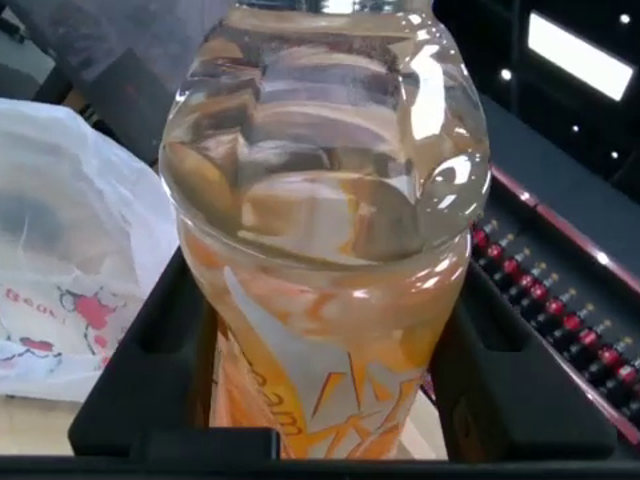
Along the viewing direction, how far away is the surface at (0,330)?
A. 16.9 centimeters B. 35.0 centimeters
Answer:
B. 35.0 centimeters
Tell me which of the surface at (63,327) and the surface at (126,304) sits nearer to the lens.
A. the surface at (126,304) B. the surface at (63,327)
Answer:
B. the surface at (63,327)
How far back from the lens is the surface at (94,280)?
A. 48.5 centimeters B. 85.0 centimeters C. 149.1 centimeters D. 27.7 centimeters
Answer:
A. 48.5 centimeters
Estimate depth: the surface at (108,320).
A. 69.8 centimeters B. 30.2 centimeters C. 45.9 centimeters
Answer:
C. 45.9 centimeters
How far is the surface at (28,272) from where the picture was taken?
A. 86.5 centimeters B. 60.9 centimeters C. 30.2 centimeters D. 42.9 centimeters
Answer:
D. 42.9 centimeters
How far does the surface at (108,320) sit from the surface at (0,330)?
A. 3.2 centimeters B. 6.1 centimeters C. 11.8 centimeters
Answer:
C. 11.8 centimeters
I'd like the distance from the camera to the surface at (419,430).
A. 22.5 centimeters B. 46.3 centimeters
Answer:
B. 46.3 centimeters
